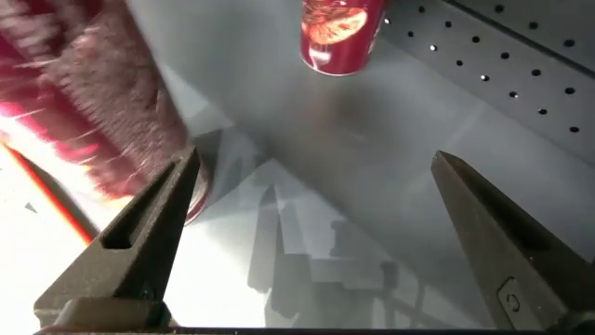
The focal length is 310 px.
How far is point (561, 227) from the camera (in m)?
0.22
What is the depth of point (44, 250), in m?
0.21
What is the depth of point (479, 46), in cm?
23.5
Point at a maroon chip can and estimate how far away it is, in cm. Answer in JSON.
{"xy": [341, 22], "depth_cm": 21.6}
